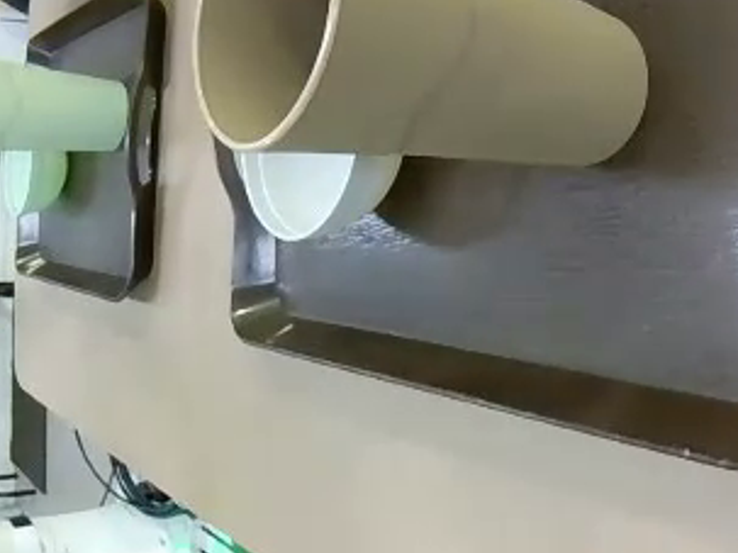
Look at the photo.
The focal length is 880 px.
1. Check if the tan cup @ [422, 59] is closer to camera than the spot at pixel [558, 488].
yes
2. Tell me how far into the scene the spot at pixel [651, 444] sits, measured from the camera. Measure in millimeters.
about 303 millimeters
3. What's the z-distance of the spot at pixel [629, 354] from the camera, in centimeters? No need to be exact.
about 35 centimeters
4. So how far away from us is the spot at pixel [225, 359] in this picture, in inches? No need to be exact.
about 25 inches
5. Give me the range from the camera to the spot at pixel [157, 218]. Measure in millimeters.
about 725 millimeters
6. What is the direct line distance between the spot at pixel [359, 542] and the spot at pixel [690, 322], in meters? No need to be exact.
about 0.25 meters
